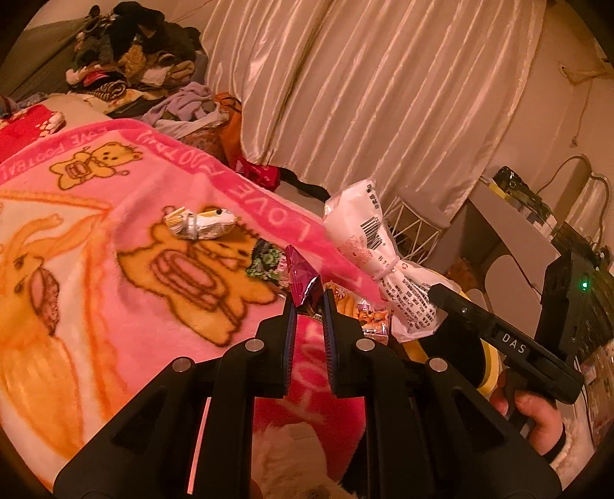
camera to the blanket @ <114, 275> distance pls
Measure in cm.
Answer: 18.0
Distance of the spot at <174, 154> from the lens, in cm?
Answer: 41.5
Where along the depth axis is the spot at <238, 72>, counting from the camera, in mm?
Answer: 1250
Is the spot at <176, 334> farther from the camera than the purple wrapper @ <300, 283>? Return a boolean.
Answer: true
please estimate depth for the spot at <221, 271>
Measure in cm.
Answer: 26.8
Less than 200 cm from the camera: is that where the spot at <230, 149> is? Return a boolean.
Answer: true
